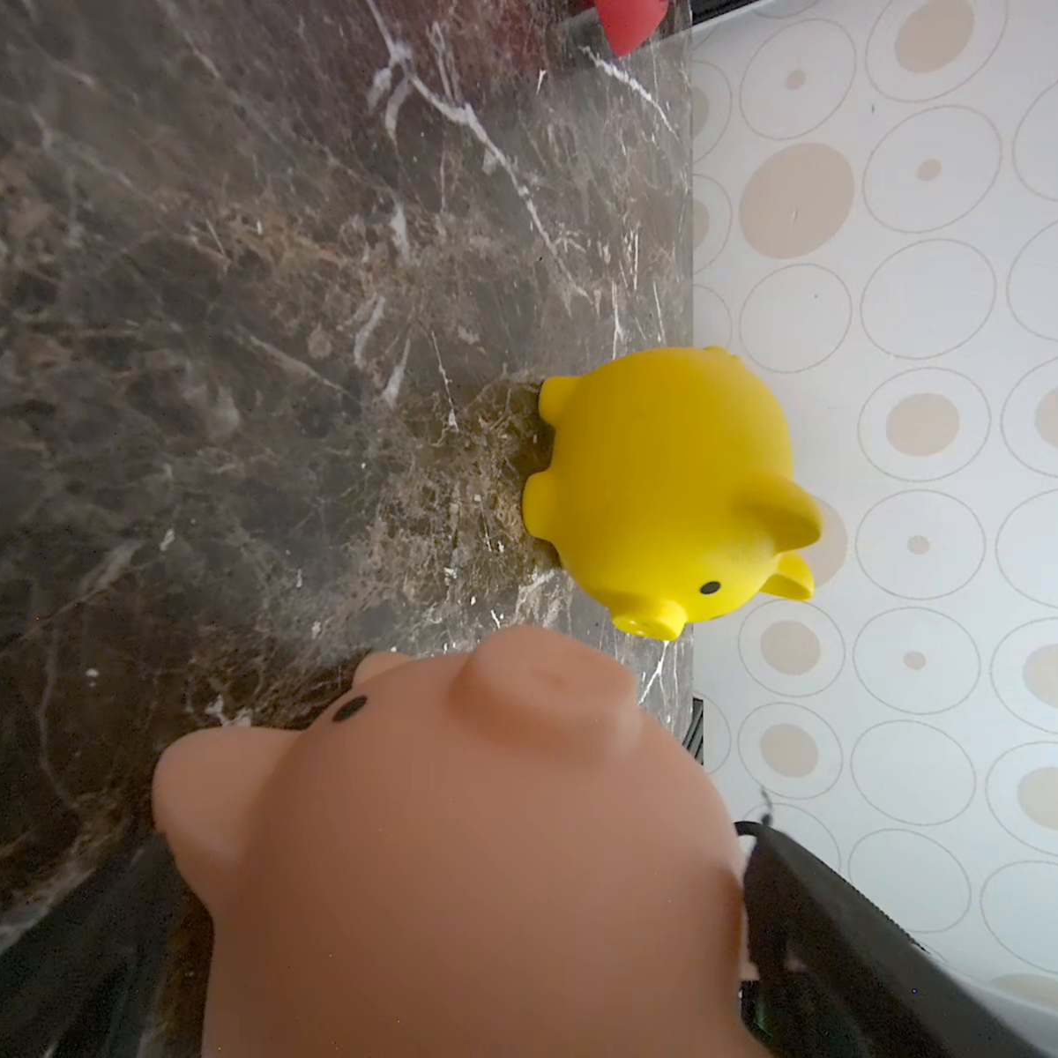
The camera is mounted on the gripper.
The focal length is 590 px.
Q1. How wide is the yellow piggy bank at (x=677, y=519) where the fingers would close on it? Measure in inches. Number only.
A1. 4

Q2. how far away is the yellow piggy bank at (x=677, y=519) from the camera in this shot
Measure in inches. Number only.
A2. 9

